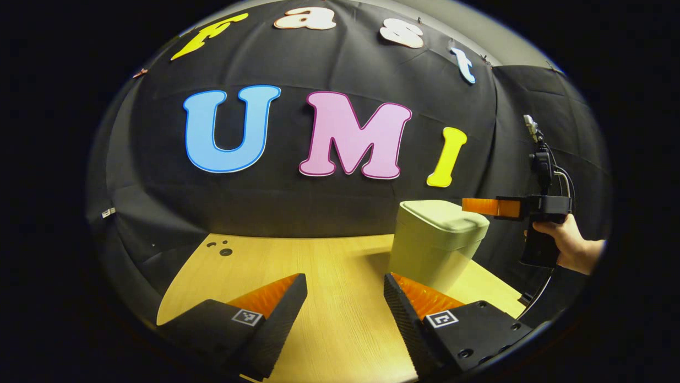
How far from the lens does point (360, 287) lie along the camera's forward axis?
42.9 centimetres

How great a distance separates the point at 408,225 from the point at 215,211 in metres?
0.64

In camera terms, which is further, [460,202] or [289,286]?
[460,202]

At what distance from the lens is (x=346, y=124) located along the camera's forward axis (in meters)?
0.51

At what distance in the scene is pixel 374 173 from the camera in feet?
1.93

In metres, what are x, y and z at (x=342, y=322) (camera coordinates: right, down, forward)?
(0.002, 0.341, 0.299)

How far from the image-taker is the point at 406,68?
45.8 cm

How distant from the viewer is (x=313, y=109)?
0.47m

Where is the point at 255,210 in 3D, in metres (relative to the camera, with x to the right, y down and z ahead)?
(-0.298, 0.072, 0.565)

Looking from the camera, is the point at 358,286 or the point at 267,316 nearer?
the point at 267,316

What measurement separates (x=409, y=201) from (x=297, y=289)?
40.9 centimetres

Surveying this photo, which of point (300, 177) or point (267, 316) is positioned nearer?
point (267, 316)

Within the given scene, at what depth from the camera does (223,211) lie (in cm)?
54.1

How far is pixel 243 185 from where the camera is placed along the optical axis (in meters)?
0.52

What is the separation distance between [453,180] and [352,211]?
490 mm

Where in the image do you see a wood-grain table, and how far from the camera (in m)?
(333, 265), 0.526 m

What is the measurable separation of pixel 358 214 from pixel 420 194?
27.1 centimetres

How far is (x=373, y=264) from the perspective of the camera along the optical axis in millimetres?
539
